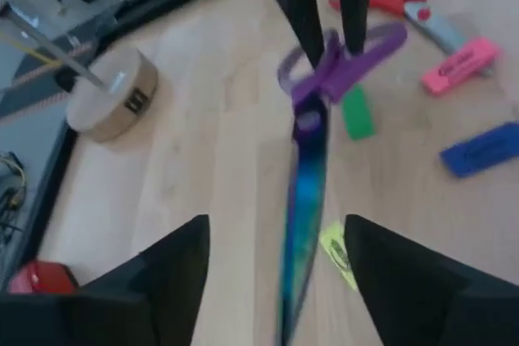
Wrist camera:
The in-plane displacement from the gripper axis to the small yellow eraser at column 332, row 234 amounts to 4.6 cm right and 5.7 cm down.
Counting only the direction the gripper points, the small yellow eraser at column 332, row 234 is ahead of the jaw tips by 9.4 cm.
